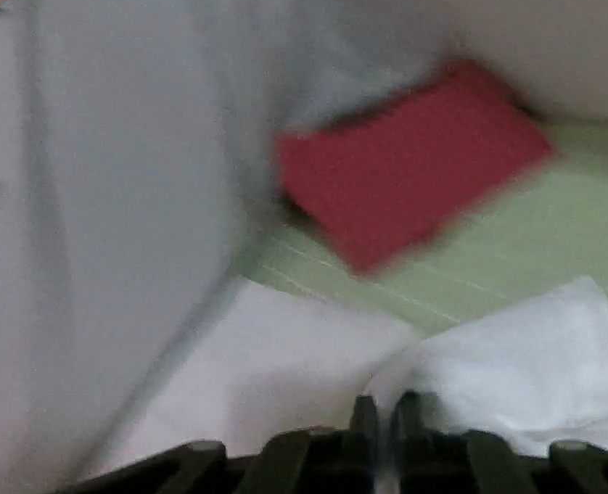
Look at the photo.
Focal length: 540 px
> Which of the two, the spot at (574, 173) or the spot at (303, 200), is further from the camera?
A. the spot at (574, 173)
B. the spot at (303, 200)
B
> Is the spot at (191, 365) in excess of 80 centimeters from the lens?
A. Yes
B. No
B
> How far off is the spot at (102, 137) from the spot at (122, 1)?
A. 7.9 centimeters
B. 14.6 centimeters
C. 2.3 centimeters
D. 4.2 centimeters
B
> Need the closer of the spot at (122, 1) and the spot at (320, 10) to the camera.
A. the spot at (122, 1)
B. the spot at (320, 10)
A
> Tell me how far into the scene the spot at (102, 137) sits, measured from the camera.
A. 53.9 centimeters
B. 88.8 centimeters
C. 146.2 centimeters
A
> Depth of the spot at (578, 189) from the viewer?
A. 93.4 centimeters
B. 46.1 centimeters
B
